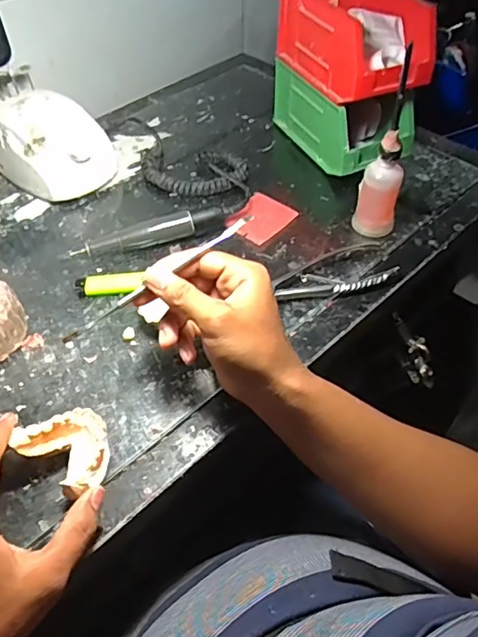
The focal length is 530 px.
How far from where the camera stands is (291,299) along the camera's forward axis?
50.7cm

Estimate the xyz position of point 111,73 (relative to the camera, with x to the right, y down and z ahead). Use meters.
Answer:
(-0.184, -0.352, 0.762)

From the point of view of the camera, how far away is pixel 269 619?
1.175 feet

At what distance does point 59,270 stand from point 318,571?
0.37m

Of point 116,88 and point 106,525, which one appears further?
point 116,88

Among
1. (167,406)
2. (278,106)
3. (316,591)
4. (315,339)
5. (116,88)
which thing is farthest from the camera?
(116,88)

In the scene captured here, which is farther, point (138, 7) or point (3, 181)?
point (138, 7)

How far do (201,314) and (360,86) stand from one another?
0.32m

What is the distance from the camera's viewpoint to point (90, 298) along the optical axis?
1.680ft

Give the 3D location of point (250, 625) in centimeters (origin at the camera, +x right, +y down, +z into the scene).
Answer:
(0.8, 21.1, 35.6)

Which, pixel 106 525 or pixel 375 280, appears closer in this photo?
pixel 106 525

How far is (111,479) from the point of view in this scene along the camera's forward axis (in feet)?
1.29

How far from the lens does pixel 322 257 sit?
537 mm

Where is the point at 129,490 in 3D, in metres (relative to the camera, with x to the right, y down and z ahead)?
(-0.082, 0.128, 0.389)

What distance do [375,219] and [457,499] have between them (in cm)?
28.8

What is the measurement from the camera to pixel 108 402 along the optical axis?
1.427ft

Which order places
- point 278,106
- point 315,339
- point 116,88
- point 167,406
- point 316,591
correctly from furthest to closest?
point 116,88
point 278,106
point 315,339
point 167,406
point 316,591

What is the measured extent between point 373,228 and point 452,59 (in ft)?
1.79

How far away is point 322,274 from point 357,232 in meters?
0.07

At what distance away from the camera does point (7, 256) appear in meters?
0.56

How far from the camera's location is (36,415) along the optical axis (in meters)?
0.43

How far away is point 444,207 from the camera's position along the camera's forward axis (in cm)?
59.3

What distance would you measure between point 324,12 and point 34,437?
494 millimetres
